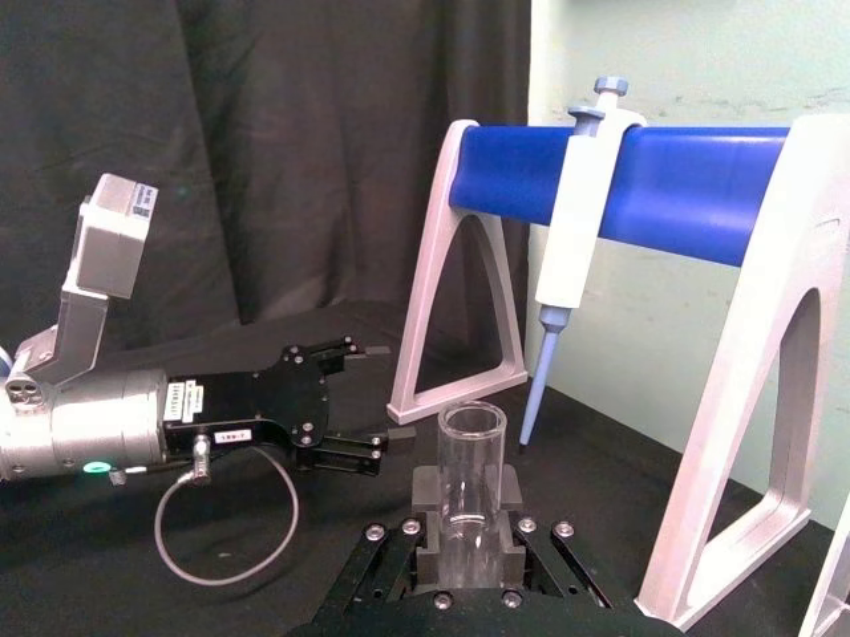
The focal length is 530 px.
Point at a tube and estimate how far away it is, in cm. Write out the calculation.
Pixel: (470, 443)
Edges: (441, 494), (500, 494)
Size in pixels = 500 − 441 = 59 px
True size ≈ 1.6 cm
Distance from the camera = focal length × true size / size in pixels = 530 × 1.6 / 59 = 14.4 cm
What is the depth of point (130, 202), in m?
0.23
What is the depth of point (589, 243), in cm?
31.9
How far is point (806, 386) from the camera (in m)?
0.31
